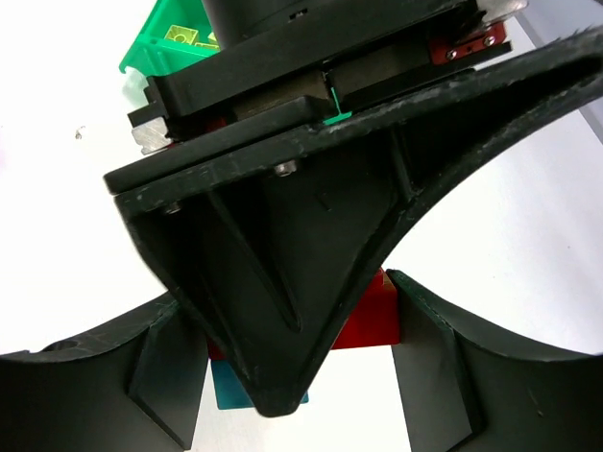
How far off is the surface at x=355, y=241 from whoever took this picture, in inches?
Roughly 4 in.
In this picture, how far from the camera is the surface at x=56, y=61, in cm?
Roughly 42 cm.
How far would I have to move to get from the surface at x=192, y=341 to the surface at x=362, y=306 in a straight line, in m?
Roughly 0.05 m.
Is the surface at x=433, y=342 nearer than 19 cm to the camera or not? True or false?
True.
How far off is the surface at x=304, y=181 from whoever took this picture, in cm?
Roughly 9 cm.
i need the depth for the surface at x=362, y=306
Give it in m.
Roughly 0.12 m.
